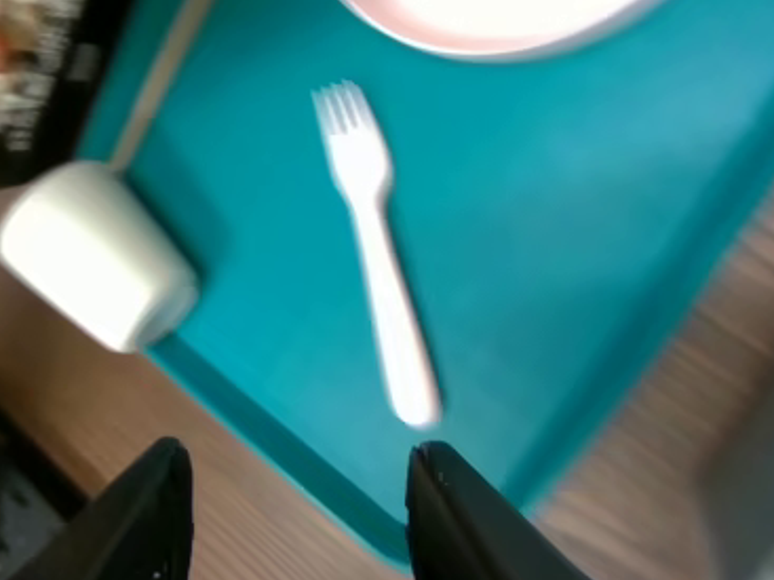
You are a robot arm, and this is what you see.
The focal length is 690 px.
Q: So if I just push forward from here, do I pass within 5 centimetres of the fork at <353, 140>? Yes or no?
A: yes
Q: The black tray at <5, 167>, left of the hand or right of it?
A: Hmm, left.
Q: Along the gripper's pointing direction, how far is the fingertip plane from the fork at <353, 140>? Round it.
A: 24 centimetres more.
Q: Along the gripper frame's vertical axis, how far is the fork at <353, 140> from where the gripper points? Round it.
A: The TCP, moving up or down in the tool frame to center on the fork at <353, 140>, needs to go 3 centimetres down.
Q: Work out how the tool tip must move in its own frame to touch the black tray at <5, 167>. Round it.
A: Move 18 centimetres to the left, 7 centimetres down and 32 centimetres forward.
